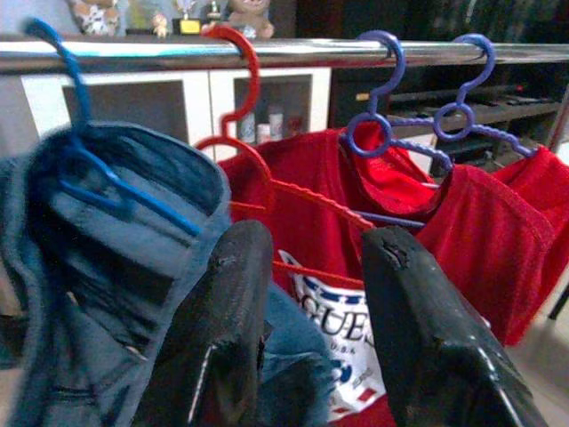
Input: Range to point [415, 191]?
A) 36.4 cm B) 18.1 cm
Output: A) 36.4 cm
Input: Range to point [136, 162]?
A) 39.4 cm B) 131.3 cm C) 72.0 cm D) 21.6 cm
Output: D) 21.6 cm
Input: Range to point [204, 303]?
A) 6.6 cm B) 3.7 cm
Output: A) 6.6 cm
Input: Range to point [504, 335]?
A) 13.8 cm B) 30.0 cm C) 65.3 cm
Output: B) 30.0 cm
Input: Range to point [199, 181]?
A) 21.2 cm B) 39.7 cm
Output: A) 21.2 cm
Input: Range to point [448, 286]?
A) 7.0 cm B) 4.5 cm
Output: A) 7.0 cm
